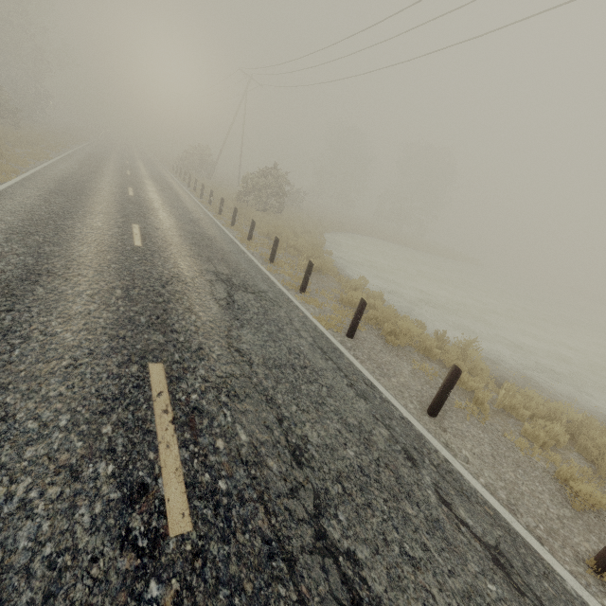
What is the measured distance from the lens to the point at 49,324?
13.8ft

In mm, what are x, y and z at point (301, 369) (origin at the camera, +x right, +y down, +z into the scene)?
(-24, 1122, 5094)

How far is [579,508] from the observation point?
4.32 metres

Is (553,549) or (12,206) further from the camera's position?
(12,206)

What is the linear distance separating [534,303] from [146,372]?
32.1 meters

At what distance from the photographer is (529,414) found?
20.0 ft

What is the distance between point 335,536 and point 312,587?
467mm

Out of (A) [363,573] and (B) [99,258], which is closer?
(A) [363,573]

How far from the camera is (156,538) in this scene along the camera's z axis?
2.32 meters

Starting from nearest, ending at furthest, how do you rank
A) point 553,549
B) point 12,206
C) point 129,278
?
point 553,549, point 129,278, point 12,206

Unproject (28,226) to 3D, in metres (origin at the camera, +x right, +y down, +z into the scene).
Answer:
(-6.49, -1.80, 7.17)

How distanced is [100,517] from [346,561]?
2.02 metres

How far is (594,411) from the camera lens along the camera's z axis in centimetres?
841

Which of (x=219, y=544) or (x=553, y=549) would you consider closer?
(x=219, y=544)

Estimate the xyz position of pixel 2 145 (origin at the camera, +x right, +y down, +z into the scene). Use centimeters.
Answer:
(-1553, -814, 1565)

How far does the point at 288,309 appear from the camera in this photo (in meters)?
7.41

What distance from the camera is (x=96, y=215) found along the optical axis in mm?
9422

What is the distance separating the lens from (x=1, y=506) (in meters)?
2.23

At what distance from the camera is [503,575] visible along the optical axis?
294 centimetres

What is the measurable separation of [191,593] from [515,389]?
285 inches

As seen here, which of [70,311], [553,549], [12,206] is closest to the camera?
[553,549]

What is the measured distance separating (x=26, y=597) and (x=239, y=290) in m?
5.97
